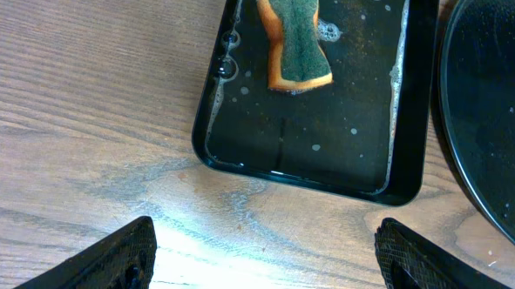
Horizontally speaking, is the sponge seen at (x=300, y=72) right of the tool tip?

Yep

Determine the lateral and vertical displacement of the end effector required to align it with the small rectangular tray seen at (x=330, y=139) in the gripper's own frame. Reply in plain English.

Move the gripper 0.059 m right and 0.047 m down.

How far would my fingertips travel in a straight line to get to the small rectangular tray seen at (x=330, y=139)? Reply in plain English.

Around 0.176 m, I'd say.

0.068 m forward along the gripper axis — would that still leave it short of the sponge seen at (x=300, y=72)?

Yep

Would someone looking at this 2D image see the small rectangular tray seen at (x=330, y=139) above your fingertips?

Yep.

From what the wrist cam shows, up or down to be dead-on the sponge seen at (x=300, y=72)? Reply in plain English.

Up in the wrist-cam view.

